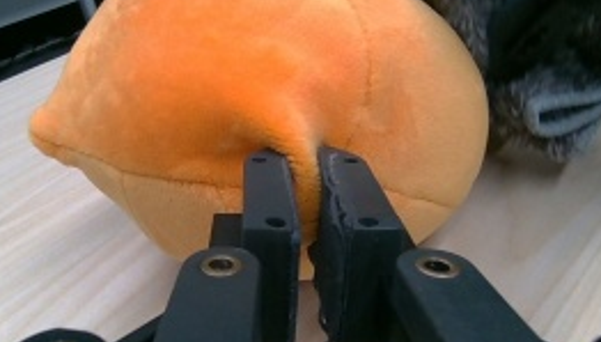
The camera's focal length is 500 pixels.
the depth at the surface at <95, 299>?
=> The camera is 18.6 centimeters from the surface at <95, 299>.
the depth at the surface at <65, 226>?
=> The camera is 22.1 centimeters from the surface at <65, 226>.
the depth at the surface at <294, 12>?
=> The camera is 10.7 centimeters from the surface at <294, 12>.
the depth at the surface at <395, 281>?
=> The camera is 7.2 centimeters from the surface at <395, 281>.
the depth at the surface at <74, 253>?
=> The camera is 20.6 centimeters from the surface at <74, 253>.
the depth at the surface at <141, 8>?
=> The camera is 10.8 centimeters from the surface at <141, 8>.
